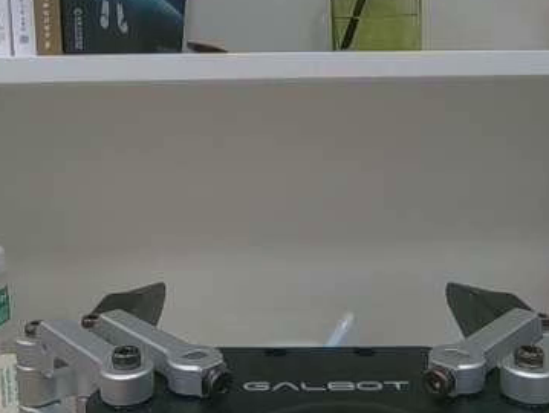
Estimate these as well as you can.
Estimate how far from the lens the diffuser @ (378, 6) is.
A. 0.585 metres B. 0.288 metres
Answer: A.
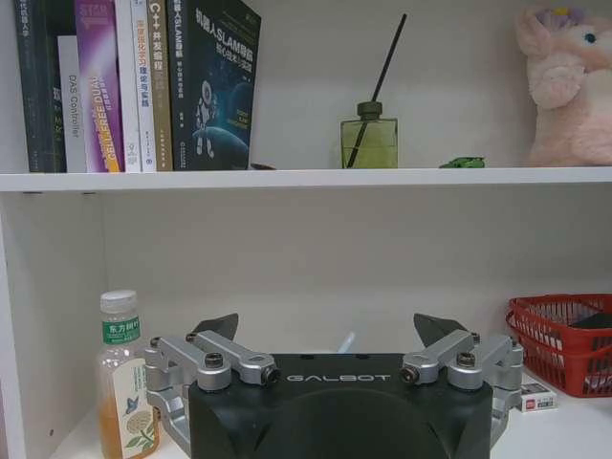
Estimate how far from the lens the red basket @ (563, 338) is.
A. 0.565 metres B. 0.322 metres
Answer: A.
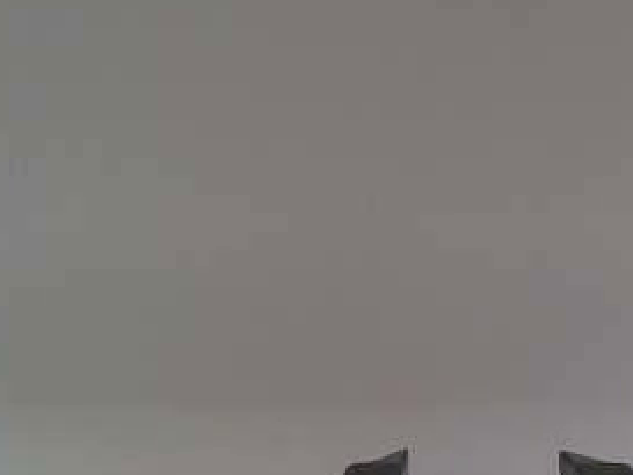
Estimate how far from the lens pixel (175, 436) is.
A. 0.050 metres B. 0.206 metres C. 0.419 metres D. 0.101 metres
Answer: C.
